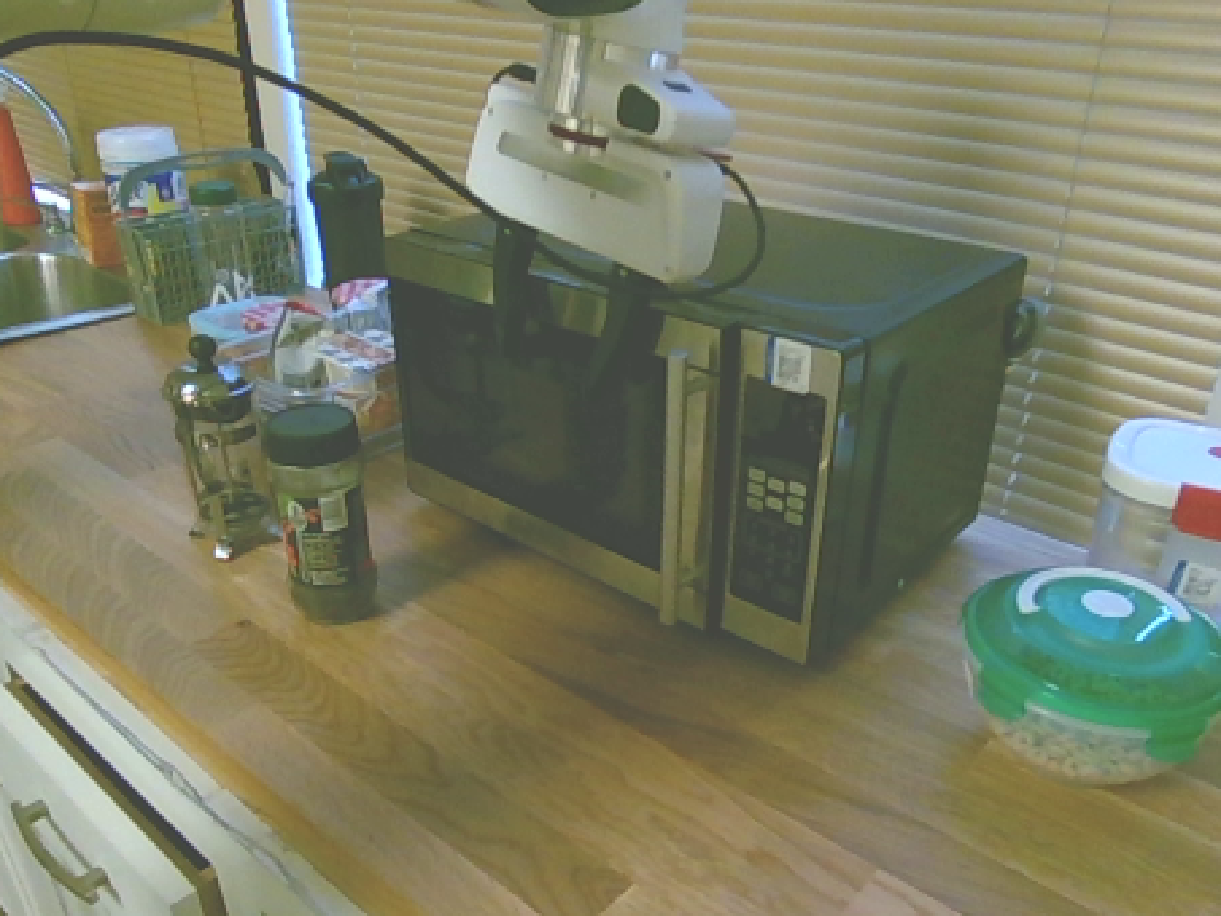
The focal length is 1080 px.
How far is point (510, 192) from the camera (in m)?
0.72
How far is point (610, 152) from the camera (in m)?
0.65
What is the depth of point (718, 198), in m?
0.64
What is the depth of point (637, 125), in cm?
62.0
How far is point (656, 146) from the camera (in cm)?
62.3
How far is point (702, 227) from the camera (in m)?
0.64
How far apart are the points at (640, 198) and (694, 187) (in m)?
0.04
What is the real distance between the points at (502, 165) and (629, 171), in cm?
11.1
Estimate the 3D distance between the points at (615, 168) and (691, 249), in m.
0.07
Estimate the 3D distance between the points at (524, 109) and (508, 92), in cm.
2.3
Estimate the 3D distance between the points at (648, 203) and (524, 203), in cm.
10.8
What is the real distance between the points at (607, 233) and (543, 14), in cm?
13.9
